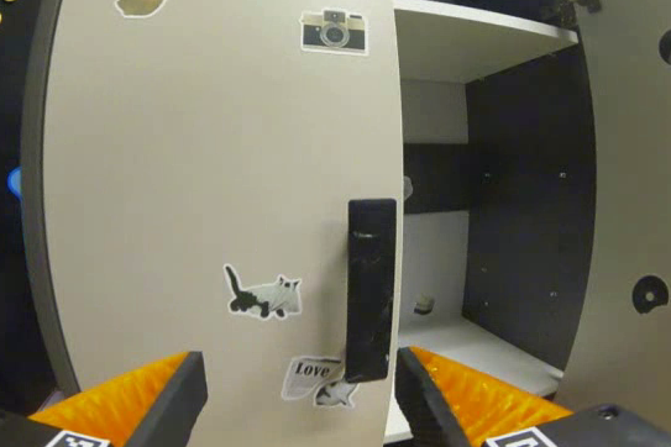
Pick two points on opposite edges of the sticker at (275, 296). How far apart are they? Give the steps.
Actual span: about 4.9 cm
Opposite edges: (230, 289), (301, 301)
Span in pixels = sqrt((301 - 230)^2 + (301 - 289)^2) = 72 px
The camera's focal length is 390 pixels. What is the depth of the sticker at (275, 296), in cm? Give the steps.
Depth = focal length * actual span / span in pixels = 390 * 4.9 / 72 = 26.5 cm
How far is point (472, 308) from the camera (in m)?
0.57
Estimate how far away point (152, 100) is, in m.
0.25
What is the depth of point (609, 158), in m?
0.30
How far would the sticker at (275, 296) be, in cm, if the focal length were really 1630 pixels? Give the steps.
Depth = focal length * actual span / span in pixels = 1630 * 4.9 / 72 = 110.9 cm
